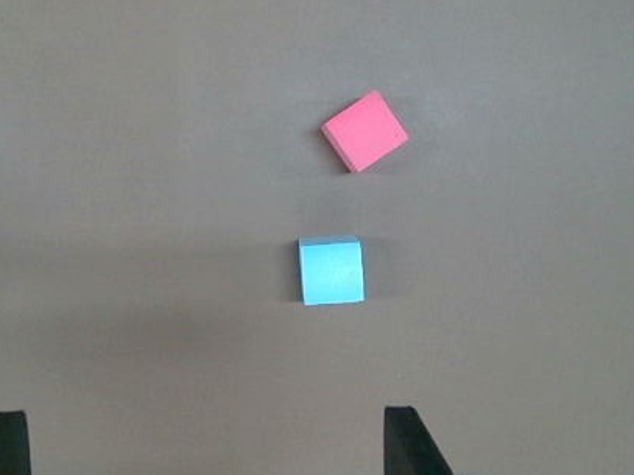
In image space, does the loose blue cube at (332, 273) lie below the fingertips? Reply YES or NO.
NO

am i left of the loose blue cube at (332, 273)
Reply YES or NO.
YES

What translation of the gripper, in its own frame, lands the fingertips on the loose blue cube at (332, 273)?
3.9 in right, 2.5 in down, 16.9 in forward

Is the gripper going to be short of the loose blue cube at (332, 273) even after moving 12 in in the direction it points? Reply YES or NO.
YES

